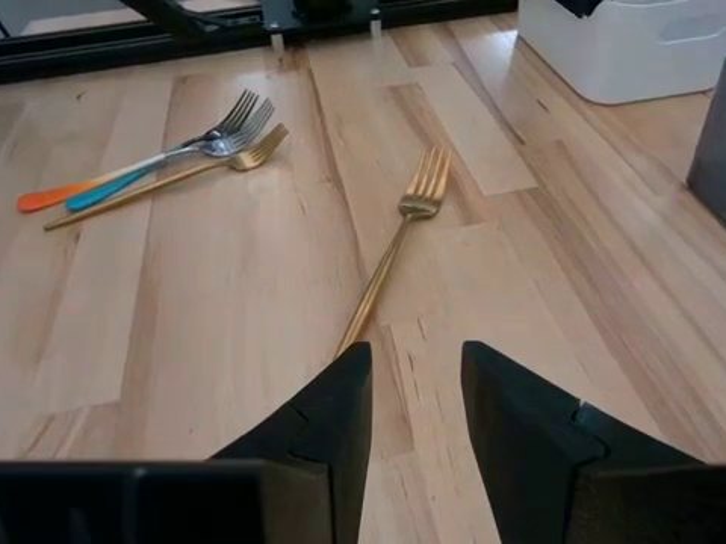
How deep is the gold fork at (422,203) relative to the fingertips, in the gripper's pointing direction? 0.230 m from the fingertips.
